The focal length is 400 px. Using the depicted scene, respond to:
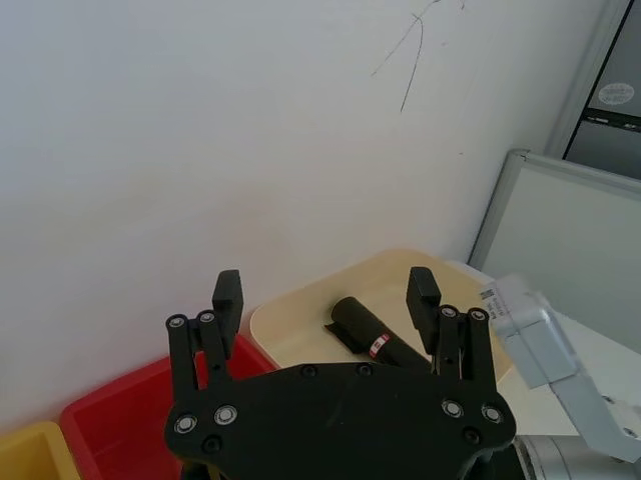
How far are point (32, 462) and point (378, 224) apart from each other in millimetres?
474

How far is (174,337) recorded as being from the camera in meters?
0.14

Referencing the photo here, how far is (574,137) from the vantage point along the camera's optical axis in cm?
97.3

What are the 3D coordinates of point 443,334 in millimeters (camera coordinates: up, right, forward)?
(-32, 44, 141)

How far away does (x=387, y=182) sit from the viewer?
0.57 m

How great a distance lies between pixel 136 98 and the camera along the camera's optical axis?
0.29 meters

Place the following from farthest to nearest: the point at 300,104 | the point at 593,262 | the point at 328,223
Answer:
the point at 593,262 → the point at 328,223 → the point at 300,104

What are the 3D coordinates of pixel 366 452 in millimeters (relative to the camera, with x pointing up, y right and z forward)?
(-49, 11, 92)

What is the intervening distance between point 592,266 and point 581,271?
22 mm

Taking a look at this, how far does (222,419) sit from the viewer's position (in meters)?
0.10

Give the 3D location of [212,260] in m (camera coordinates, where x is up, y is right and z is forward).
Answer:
(-0.016, -0.110, 0.401)

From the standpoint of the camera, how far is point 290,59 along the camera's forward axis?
0.36 meters

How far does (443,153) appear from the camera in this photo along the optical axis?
645 millimetres

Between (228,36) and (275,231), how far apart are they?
0.671 feet

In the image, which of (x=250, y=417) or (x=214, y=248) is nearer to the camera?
(x=250, y=417)

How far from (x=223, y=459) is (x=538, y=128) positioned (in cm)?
103.2

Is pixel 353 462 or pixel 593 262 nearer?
pixel 353 462

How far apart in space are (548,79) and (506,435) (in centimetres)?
94.1

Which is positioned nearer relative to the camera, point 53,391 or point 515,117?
point 53,391

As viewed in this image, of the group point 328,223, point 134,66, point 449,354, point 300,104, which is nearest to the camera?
point 449,354

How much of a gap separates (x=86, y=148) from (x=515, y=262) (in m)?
0.87

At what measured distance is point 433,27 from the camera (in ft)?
1.60

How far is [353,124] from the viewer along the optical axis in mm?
463
